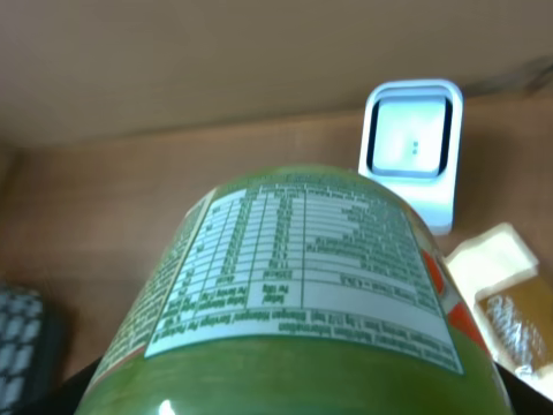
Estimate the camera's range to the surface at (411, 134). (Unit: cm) 33.6 centimetres.
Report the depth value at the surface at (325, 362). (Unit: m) 0.048 metres.
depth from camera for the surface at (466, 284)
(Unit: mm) 334 millimetres.
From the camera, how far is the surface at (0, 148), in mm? 782 millimetres.
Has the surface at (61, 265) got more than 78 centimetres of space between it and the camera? No.
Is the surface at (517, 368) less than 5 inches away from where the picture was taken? No.
